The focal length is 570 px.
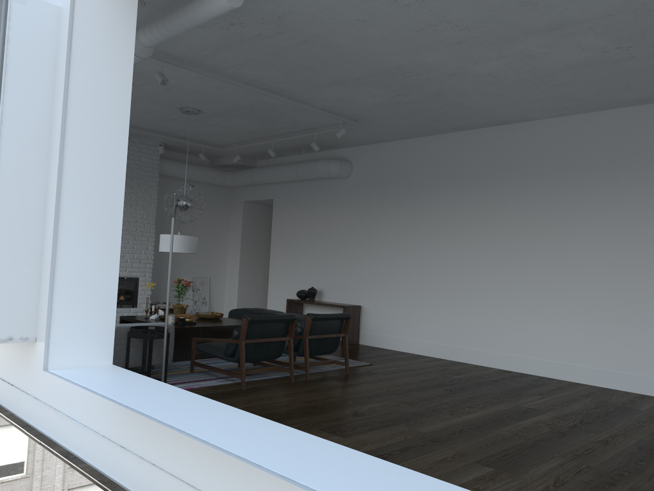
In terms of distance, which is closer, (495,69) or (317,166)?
(495,69)

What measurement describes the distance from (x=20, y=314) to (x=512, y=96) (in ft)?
17.4

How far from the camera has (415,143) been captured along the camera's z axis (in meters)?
8.57

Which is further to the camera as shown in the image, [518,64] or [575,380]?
[575,380]

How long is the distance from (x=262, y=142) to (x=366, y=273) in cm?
272

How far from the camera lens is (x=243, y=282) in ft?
37.7

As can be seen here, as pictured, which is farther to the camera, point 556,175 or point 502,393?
point 556,175

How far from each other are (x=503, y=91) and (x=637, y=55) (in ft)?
4.69

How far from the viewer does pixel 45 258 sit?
3.93 metres

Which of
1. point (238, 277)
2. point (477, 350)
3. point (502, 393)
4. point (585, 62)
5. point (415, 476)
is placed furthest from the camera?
point (238, 277)

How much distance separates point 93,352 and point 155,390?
681 mm

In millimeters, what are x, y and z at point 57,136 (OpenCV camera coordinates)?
(-1860, -752, 3914)

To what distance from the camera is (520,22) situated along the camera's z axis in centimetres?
451

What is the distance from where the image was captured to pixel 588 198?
6744 mm

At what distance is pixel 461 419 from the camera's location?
4.68 metres

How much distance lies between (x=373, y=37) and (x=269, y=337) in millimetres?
3001

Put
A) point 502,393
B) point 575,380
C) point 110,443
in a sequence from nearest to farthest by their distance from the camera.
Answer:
1. point 110,443
2. point 502,393
3. point 575,380

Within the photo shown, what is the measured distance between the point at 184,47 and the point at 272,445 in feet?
14.9

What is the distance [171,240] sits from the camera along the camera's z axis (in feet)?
15.5

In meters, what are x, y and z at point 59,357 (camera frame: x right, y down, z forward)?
(-1.38, 0.58, 2.92)

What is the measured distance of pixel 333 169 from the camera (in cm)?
929

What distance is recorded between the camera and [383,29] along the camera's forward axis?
478 centimetres

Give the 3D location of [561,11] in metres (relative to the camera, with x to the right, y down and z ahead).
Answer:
(1.78, -1.77, 4.29)
